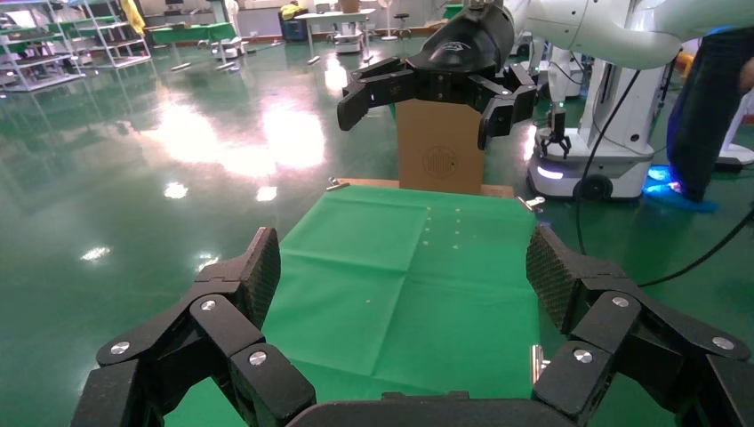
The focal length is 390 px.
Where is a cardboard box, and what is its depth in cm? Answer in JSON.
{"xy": [441, 157], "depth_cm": 194.6}
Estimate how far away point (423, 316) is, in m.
0.758
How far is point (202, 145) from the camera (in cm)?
369.2
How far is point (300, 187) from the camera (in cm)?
300.7
